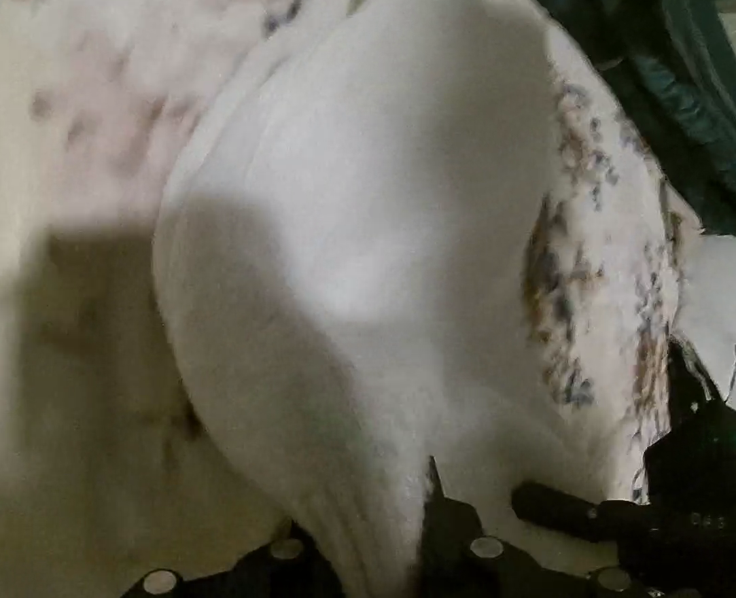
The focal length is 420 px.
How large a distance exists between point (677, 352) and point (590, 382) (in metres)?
0.452

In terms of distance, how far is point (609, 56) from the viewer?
49.5 cm

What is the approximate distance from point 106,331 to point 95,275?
22 millimetres

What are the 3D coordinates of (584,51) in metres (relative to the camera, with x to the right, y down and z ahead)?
(0.329, -0.404, 0.508)

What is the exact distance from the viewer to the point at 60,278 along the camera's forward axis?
0.409 feet

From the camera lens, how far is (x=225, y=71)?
16.9cm

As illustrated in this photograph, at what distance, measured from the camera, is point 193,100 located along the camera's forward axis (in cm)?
15.8

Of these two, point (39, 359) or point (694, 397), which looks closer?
point (39, 359)

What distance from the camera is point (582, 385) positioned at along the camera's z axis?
338 millimetres

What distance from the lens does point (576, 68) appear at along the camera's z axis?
0.474 m

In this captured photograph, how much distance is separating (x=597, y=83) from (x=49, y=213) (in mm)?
698

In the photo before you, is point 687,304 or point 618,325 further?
point 687,304

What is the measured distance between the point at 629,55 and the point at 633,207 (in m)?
0.251

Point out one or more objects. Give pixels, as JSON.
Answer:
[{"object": "dark green garment", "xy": [651, 34]}, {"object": "floral bedspread", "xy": [39, 102]}, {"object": "white knit garment", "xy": [365, 238]}]

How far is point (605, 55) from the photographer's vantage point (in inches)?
19.63

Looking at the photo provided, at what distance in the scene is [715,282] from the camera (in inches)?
30.81

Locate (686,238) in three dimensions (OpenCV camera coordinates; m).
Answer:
(0.649, -0.150, 0.671)
